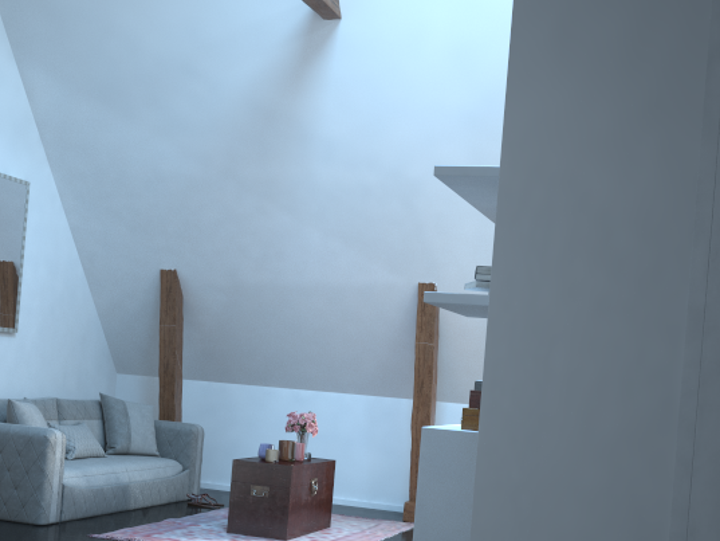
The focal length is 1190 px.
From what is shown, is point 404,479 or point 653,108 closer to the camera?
point 653,108

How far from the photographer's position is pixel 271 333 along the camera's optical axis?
32.8ft

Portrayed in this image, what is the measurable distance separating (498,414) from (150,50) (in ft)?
21.4

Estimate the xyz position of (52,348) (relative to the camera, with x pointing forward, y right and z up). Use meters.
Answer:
(9.75, -2.55, -0.64)

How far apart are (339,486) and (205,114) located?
3365 mm

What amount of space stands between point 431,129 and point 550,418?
237 inches

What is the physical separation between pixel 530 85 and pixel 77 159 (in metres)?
7.19

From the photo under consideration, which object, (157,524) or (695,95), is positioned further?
(157,524)

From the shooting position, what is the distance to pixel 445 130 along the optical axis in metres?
8.44

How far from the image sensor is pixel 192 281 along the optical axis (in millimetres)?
9901

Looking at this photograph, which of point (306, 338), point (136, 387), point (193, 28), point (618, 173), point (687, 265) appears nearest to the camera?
point (687, 265)

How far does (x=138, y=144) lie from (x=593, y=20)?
274 inches

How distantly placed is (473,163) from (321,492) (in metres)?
2.55

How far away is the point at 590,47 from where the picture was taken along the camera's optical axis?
264cm

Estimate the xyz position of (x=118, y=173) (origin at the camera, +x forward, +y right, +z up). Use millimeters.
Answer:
(9457, -1920, 766)

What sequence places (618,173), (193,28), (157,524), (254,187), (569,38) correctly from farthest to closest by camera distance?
(254,187), (193,28), (157,524), (569,38), (618,173)

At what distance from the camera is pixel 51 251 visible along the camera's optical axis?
968cm

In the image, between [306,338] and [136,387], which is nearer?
[306,338]

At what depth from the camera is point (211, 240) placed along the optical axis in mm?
9594

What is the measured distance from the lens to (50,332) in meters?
9.70

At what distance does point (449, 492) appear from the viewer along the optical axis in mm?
4825

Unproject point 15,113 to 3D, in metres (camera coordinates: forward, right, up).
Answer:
(9.13, -2.65, 1.20)

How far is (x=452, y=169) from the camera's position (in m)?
4.19
